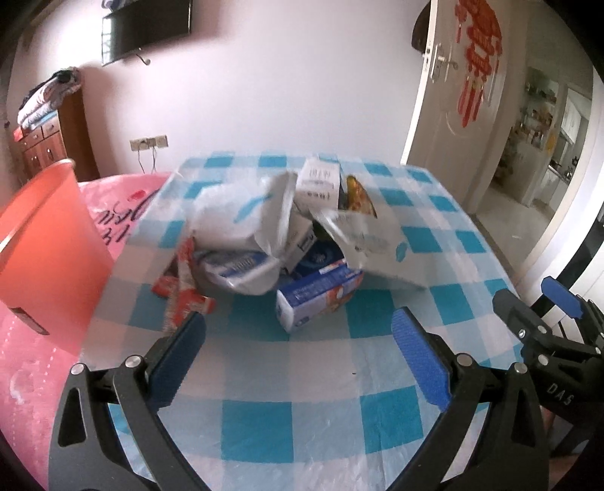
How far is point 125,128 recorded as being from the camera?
1.203 m

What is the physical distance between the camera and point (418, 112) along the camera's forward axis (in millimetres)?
874

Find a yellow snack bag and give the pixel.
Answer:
(357, 196)

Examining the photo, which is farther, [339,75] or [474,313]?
[339,75]

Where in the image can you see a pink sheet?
(23, 378)

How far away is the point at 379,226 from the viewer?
25.0 centimetres

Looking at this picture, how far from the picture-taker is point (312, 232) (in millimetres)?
236

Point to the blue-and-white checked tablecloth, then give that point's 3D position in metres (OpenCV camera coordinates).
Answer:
(287, 359), at (-0.010, 0.099, 0.185)

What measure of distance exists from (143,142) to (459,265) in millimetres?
1903

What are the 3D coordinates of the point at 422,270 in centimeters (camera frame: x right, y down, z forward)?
(16.2, 3.2, 27.0)

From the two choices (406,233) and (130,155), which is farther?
(130,155)

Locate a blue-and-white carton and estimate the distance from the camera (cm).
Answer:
[317, 300], 17.5 cm

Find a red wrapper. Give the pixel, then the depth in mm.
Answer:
(181, 291), 168 mm

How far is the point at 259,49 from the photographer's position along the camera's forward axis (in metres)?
0.966

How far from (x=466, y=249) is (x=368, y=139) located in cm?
131.6

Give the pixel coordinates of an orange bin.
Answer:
(45, 242)

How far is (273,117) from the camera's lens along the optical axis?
1289mm

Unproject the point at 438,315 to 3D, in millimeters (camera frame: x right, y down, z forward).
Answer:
(162, 80, 223)

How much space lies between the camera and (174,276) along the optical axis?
22.0 centimetres

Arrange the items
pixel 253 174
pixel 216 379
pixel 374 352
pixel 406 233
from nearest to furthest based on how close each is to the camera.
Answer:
pixel 216 379 < pixel 374 352 < pixel 406 233 < pixel 253 174

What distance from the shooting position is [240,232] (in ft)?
0.700

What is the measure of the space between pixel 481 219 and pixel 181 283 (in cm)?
221.4

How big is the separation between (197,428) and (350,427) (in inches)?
4.89
